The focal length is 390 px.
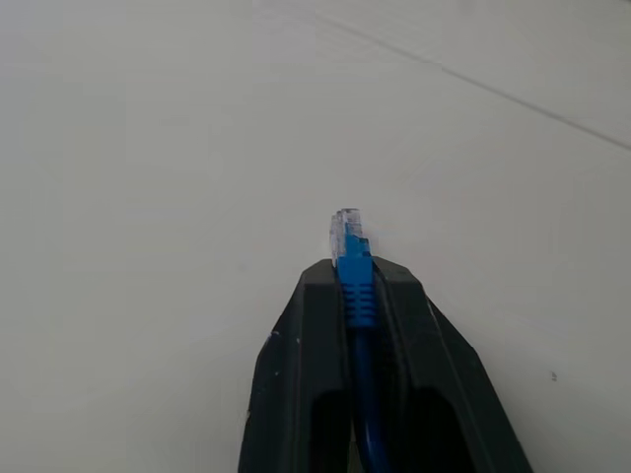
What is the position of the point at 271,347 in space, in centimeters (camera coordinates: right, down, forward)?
(-0.7, 1.9, 6.6)

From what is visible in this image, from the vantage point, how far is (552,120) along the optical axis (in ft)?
0.603

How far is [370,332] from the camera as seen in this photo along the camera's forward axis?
3.09 inches

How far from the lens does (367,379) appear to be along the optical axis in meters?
0.074

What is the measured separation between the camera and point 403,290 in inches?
2.93

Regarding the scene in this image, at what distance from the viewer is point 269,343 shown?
0.221ft

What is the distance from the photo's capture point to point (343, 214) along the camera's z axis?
0.105 m

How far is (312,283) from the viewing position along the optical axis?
7.6 centimetres

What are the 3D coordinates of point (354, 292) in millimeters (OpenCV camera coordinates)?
(9, 12, 82)

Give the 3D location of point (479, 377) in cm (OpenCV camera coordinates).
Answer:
(2.7, 2.3, 6.2)

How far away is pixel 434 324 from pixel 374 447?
24 millimetres

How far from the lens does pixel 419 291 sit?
0.245 ft

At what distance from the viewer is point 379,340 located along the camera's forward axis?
0.242ft
